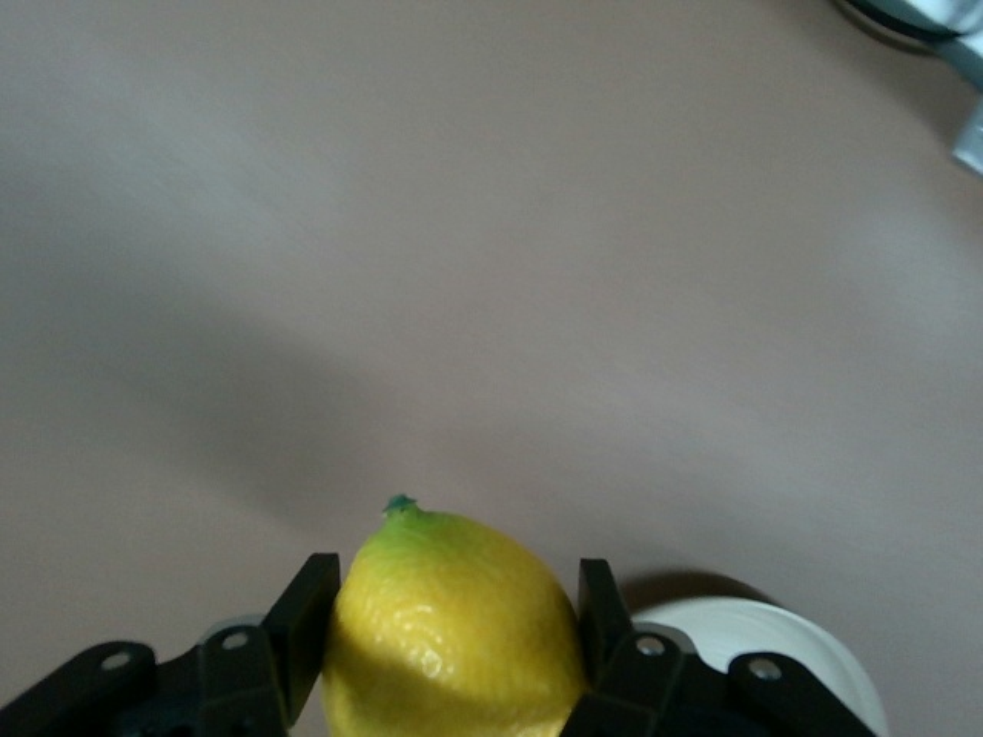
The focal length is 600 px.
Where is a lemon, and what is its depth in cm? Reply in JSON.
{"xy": [452, 630], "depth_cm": 11.6}
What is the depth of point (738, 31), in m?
0.305
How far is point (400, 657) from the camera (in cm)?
11.5
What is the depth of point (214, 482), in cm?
28.5
